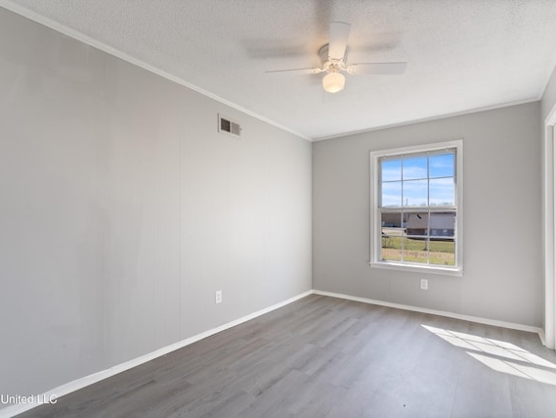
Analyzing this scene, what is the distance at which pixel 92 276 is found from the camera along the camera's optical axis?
2.24m

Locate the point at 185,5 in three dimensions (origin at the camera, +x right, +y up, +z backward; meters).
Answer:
(-0.59, 1.29, -1.85)

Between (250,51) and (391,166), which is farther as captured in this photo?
(391,166)

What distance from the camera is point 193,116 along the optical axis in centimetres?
302

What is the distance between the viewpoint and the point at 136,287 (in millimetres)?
2514

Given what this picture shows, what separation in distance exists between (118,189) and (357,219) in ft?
10.7

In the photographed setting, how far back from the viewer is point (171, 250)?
9.13 ft

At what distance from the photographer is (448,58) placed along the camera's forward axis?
7.80ft

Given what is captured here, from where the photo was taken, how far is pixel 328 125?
4204mm

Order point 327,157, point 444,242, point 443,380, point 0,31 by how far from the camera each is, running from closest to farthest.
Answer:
point 0,31 → point 443,380 → point 444,242 → point 327,157

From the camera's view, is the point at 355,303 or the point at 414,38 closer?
the point at 414,38

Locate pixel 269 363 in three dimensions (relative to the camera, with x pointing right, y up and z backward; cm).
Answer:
(-7, -135, -253)

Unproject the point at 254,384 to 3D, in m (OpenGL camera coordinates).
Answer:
(-0.18, -1.34, -2.22)

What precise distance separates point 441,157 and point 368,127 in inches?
42.5

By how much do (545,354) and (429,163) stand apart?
240cm

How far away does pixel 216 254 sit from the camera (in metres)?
3.24

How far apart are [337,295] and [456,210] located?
7.01 ft

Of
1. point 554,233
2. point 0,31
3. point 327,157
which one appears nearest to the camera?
point 0,31

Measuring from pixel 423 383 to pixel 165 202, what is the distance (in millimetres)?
2649

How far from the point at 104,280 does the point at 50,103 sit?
1.34 metres

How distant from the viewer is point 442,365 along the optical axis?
2453 mm

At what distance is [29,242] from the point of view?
1956 millimetres

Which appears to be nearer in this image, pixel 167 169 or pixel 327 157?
pixel 167 169
